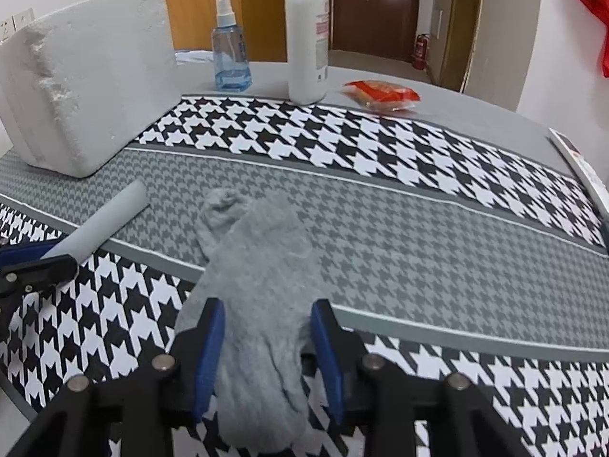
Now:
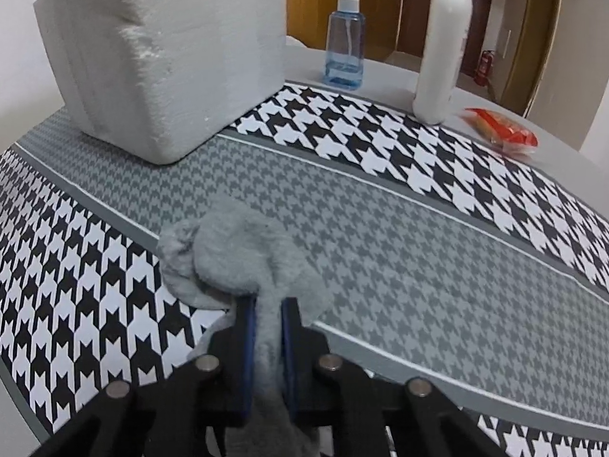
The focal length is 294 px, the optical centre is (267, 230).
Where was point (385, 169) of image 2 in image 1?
[250, 147]
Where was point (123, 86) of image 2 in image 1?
[47, 122]
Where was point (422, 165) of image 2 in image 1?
[286, 137]
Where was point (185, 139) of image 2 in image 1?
[97, 155]
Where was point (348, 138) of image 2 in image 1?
[224, 130]
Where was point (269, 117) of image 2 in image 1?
[165, 127]
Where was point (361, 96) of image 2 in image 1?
[246, 94]
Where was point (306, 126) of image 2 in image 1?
[192, 128]
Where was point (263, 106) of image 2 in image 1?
[162, 120]
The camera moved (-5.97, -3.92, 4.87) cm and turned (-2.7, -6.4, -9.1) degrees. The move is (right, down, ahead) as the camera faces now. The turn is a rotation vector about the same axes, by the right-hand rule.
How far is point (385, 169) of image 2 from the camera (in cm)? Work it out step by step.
In image 1: (250, 147)
Lens distortion: too large to triangulate
Depth by eye ≈ 19.5 cm
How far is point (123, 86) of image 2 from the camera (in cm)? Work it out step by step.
In image 1: (47, 122)
Lens distortion: too large to triangulate
Depth by eye ≈ 15.9 cm
